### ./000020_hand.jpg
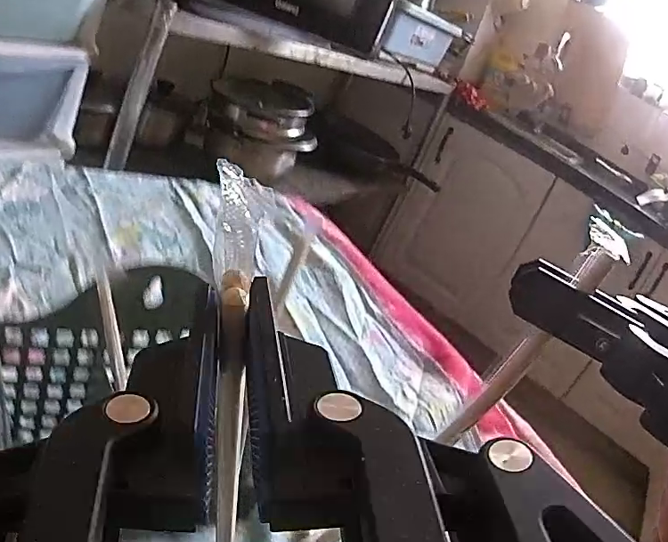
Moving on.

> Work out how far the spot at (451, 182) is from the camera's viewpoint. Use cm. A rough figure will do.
roughly 172 centimetres
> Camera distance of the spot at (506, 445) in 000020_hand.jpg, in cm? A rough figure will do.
roughly 8 centimetres
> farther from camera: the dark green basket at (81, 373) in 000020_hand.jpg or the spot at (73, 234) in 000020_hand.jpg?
the spot at (73, 234) in 000020_hand.jpg
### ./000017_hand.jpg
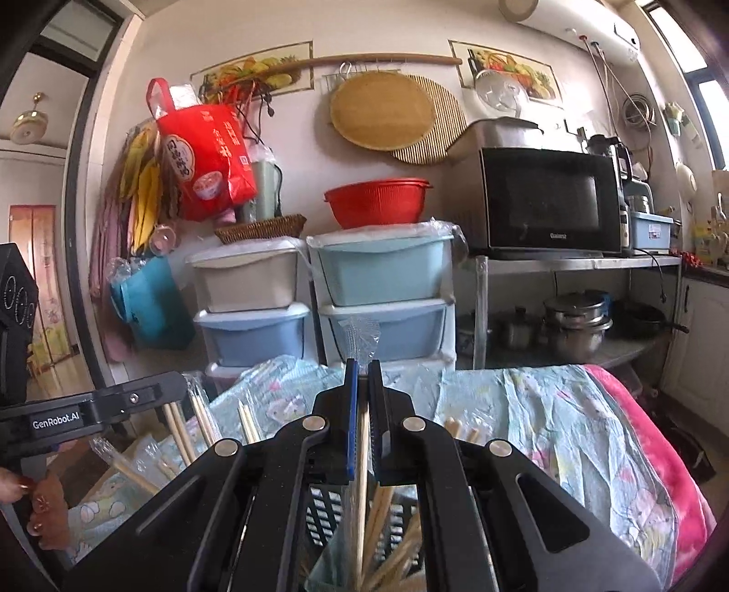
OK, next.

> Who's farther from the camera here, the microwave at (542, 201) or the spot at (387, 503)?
the microwave at (542, 201)
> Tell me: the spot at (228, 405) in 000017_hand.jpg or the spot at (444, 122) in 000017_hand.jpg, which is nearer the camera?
the spot at (228, 405) in 000017_hand.jpg
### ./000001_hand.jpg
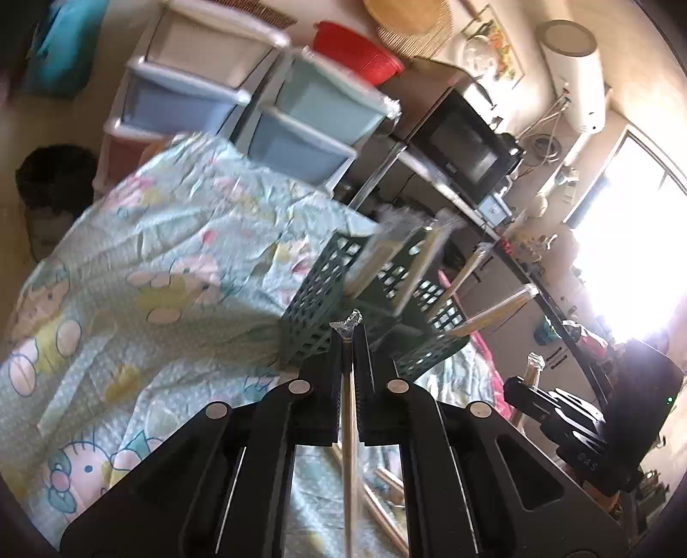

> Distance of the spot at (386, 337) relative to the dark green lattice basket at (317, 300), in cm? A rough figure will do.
roughly 7 centimetres
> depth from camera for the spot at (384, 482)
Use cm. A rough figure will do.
roughly 19 centimetres
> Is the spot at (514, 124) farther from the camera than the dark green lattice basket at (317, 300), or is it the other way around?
the spot at (514, 124)
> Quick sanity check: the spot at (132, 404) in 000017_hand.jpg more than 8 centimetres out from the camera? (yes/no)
yes
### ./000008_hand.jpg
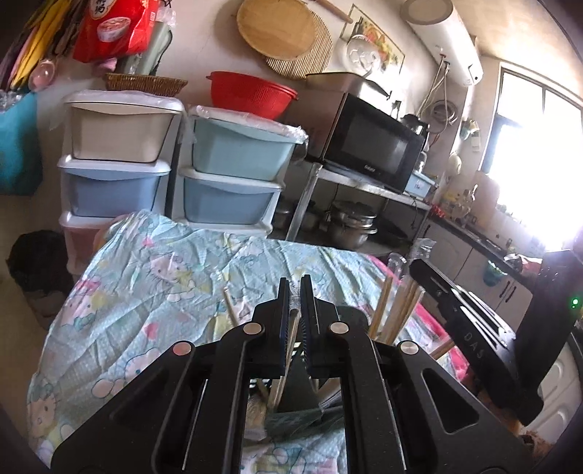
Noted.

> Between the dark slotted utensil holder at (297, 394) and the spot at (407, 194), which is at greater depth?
the spot at (407, 194)
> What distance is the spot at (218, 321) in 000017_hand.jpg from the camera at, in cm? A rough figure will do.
roughly 66 centimetres
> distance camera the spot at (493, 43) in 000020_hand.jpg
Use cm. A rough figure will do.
roughly 196 centimetres
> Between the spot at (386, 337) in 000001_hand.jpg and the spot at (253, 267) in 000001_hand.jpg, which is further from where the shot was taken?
the spot at (253, 267) in 000001_hand.jpg
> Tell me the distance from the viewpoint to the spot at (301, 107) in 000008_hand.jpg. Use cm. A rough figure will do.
roughly 81 centimetres
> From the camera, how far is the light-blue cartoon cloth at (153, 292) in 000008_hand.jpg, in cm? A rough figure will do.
roughly 30 centimetres
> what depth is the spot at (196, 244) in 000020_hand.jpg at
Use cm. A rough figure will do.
roughly 61 centimetres
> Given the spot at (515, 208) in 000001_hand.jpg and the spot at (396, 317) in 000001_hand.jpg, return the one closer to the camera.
the spot at (396, 317) in 000001_hand.jpg
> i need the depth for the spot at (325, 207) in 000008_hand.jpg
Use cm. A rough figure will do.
roughly 125 centimetres
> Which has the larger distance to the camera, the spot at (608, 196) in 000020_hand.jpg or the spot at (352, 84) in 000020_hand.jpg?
the spot at (352, 84) in 000020_hand.jpg
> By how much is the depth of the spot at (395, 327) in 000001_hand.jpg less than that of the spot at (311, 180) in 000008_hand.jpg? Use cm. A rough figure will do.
47 centimetres
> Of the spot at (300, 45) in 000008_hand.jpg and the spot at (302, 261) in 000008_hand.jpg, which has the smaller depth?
the spot at (302, 261) in 000008_hand.jpg
